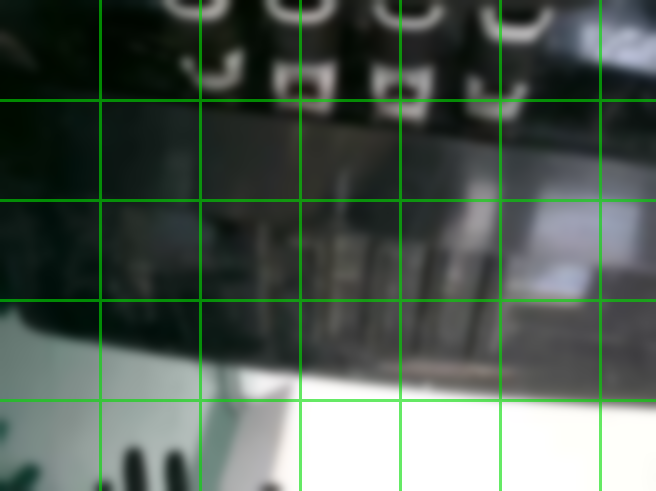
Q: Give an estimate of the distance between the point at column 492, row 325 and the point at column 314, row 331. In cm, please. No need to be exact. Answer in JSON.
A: {"value_cm": 6}
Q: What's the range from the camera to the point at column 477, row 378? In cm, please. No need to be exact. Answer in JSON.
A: {"value_cm": 24}
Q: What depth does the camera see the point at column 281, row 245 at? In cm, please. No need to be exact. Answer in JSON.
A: {"value_cm": 22}
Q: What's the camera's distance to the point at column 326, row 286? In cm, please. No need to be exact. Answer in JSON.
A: {"value_cm": 23}
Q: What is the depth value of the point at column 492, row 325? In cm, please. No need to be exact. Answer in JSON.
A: {"value_cm": 22}
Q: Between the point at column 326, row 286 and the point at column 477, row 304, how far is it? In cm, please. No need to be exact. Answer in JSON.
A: {"value_cm": 4}
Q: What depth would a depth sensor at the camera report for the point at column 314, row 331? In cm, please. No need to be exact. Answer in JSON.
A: {"value_cm": 24}
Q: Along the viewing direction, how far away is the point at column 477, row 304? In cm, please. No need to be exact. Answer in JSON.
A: {"value_cm": 22}
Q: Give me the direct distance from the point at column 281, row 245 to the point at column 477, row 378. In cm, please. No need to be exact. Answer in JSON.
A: {"value_cm": 8}
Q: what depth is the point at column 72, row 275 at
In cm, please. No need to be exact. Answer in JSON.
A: {"value_cm": 24}
